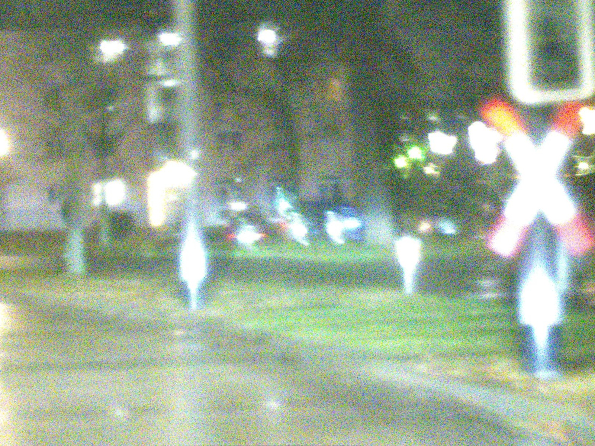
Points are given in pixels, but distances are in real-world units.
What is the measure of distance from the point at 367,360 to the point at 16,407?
369 centimetres

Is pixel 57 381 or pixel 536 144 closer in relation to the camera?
pixel 536 144

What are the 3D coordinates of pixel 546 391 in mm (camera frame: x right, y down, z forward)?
(1928, 1303, 9921)

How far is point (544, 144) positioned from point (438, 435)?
4793mm

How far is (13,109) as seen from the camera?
7353 centimetres

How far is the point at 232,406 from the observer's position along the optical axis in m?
9.57

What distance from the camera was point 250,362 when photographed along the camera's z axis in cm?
1229

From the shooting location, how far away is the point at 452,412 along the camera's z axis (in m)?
9.58

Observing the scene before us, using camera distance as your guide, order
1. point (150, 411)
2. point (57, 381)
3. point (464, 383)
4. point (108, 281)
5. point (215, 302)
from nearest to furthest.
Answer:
1. point (150, 411)
2. point (464, 383)
3. point (57, 381)
4. point (215, 302)
5. point (108, 281)

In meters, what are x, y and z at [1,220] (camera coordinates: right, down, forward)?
(-16.47, -0.14, 70.51)

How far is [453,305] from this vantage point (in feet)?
59.8

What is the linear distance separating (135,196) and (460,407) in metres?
64.9

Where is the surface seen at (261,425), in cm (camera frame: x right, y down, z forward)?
(-25, 138, 874)

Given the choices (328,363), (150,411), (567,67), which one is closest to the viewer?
(150,411)

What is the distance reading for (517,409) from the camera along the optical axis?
9.75 metres

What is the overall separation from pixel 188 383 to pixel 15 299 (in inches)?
446

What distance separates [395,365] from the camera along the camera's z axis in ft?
38.1

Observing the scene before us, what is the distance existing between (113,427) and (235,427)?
0.84 m

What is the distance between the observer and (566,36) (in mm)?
20079

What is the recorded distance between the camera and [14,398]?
33.7ft

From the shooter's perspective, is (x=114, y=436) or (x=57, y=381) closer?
(x=114, y=436)

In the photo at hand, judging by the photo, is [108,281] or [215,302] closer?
[215,302]

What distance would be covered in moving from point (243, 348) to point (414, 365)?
2.55 m
